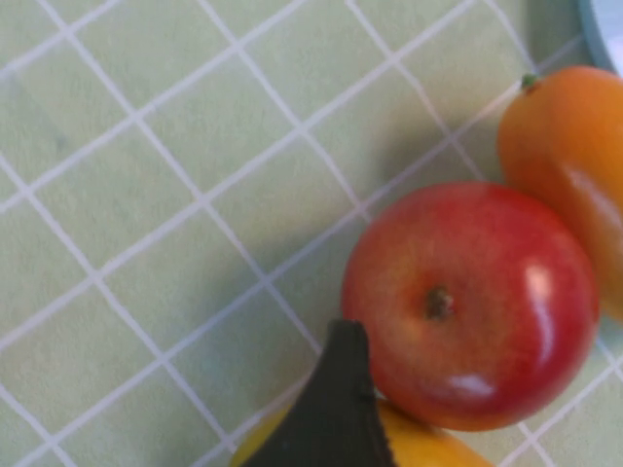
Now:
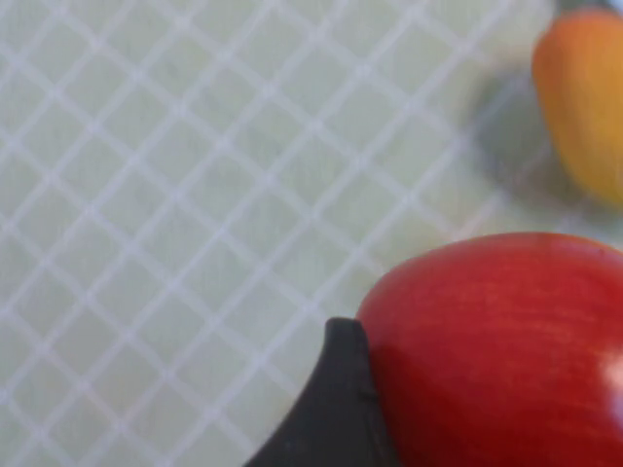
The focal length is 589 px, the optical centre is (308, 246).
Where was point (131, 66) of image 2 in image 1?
out of view
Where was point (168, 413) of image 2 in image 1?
out of view
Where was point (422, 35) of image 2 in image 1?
[341, 25]
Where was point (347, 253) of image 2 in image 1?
[145, 345]
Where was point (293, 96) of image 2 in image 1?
[108, 53]
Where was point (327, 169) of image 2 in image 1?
[143, 195]
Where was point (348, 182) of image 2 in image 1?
[175, 226]
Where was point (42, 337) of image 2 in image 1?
out of view
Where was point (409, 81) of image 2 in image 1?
[306, 90]
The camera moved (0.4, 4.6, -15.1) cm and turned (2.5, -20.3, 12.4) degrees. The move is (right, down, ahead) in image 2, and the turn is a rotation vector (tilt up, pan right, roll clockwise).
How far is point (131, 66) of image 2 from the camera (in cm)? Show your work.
Same point in image 1: out of view, so can't triangulate
Depth: about 41.4 cm
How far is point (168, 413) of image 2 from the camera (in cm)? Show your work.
Same point in image 1: out of view, so can't triangulate
Depth: about 39.6 cm
